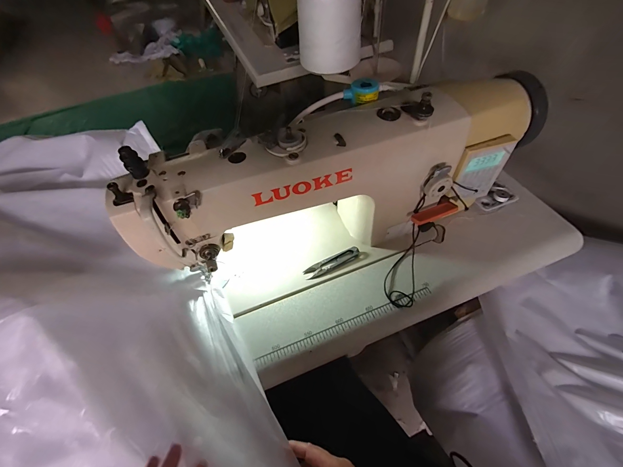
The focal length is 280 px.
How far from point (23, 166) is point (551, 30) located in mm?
1216

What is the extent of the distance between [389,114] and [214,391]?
42.8 cm

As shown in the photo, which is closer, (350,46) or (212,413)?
(212,413)

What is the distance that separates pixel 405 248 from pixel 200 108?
248.8 centimetres

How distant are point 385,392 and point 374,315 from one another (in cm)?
79.7

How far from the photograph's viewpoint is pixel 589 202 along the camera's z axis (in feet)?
2.08

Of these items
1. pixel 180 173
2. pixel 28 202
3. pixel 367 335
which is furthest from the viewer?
pixel 28 202

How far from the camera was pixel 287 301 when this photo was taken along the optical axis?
45.9 centimetres

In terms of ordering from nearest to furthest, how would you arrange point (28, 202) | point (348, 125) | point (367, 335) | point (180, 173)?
point (180, 173)
point (348, 125)
point (367, 335)
point (28, 202)

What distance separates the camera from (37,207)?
51.6cm

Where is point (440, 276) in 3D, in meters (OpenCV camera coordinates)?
(0.211, 0.070, 0.465)

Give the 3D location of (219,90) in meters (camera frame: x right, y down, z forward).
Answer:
(-0.769, -1.194, 2.375)

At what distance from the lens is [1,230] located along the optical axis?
0.47 m

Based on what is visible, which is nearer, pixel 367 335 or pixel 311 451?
pixel 311 451

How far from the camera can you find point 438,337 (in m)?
0.64

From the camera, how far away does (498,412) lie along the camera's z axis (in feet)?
1.75

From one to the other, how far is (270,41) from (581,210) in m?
1.15

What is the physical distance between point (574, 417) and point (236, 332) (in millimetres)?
581

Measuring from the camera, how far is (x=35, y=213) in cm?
51.1

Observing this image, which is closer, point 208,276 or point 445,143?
point 445,143

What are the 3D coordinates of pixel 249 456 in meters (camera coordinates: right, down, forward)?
(-0.074, 0.266, 0.338)

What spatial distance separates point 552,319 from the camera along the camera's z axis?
600mm

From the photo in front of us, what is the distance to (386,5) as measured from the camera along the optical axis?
1.01 meters
